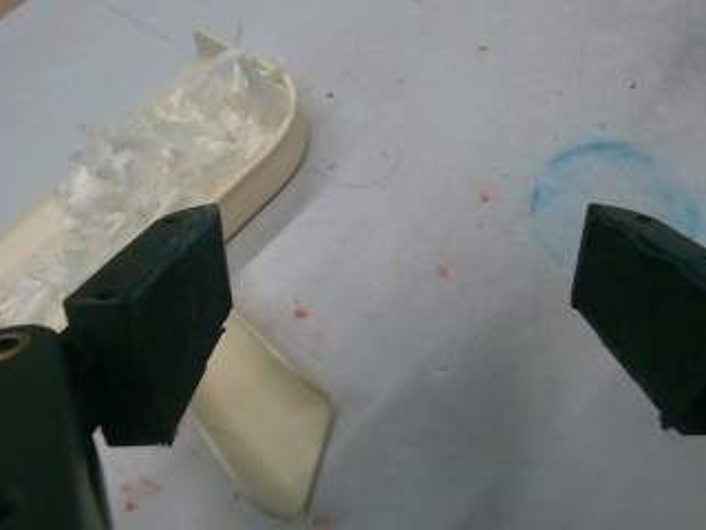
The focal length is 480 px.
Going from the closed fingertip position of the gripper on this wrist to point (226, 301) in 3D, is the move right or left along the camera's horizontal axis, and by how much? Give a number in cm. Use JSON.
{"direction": "left", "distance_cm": 3.8}

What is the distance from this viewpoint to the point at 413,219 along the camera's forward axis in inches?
6.19

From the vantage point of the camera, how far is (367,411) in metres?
0.131

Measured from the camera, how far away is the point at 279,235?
171 mm

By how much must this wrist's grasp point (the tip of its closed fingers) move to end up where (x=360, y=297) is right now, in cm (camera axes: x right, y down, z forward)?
(-0.8, 1.4, 4.1)

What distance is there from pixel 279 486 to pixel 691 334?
0.103 metres

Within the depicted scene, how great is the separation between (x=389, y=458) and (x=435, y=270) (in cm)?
5.6

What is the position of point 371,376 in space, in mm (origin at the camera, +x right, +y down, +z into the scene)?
(5, 31, 135)

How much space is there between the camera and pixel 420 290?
14.4cm

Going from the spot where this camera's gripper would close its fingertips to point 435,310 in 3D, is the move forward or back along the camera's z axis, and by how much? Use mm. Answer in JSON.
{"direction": "forward", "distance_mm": 32}

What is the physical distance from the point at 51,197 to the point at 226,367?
0.434 ft

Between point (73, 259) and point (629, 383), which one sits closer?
point (629, 383)

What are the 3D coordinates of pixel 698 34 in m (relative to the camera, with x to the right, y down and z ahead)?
(0.120, -0.080, 0.160)

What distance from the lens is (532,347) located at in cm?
12.6

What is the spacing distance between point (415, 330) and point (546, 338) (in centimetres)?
3.6

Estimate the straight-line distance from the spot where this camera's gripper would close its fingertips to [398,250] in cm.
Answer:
4.6

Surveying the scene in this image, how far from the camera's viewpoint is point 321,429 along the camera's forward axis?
0.433ft

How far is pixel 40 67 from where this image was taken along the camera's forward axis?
286 millimetres

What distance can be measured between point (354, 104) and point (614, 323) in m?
0.138

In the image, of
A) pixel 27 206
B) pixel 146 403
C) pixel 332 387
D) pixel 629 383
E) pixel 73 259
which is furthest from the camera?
pixel 27 206

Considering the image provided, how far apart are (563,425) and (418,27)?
0.557 ft

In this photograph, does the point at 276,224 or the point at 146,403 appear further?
the point at 276,224

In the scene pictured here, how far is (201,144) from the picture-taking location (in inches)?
6.65

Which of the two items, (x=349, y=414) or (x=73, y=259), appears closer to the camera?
(x=349, y=414)

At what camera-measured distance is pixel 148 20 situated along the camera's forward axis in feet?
0.905

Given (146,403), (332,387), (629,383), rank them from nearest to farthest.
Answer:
(146,403)
(629,383)
(332,387)

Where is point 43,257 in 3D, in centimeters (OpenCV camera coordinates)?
(-12.8, -0.3, 20.3)
